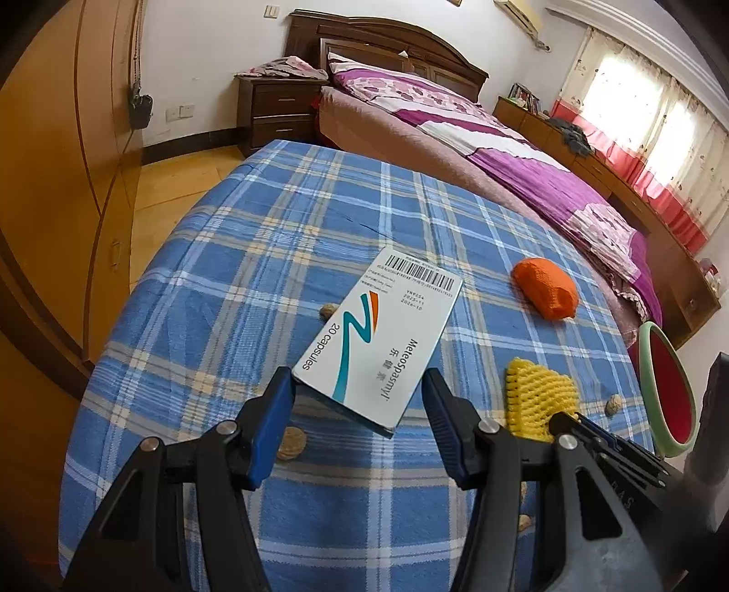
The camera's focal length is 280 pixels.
the white medicine box est. width = 0.047 m
direct distance the white medicine box at (383, 333)–the blue plaid table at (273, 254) = 0.130 m
farther from viewpoint the white medicine box vs the blue plaid table = the blue plaid table
